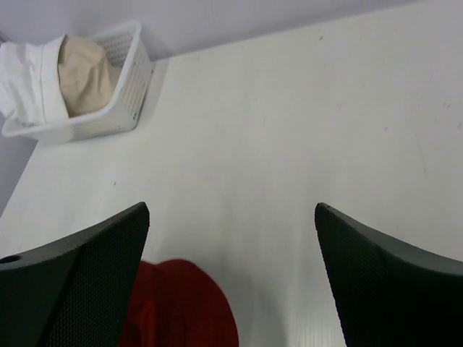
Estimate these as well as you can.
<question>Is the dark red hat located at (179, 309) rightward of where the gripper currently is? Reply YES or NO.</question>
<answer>NO</answer>
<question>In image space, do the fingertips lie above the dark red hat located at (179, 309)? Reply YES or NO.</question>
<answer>YES</answer>
